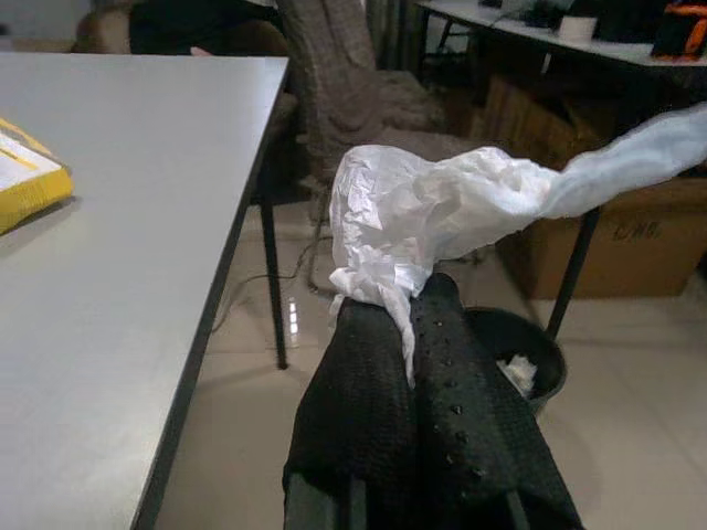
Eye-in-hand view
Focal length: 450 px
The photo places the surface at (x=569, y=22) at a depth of 1.045 m.
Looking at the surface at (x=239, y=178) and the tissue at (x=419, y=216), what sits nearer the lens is the tissue at (x=419, y=216).
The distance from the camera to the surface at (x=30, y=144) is 0.309 m.
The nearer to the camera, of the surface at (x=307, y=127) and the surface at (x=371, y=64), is the surface at (x=307, y=127).
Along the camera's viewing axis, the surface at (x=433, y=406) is 0.060 m out.
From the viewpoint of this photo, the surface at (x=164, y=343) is 0.200 m away.
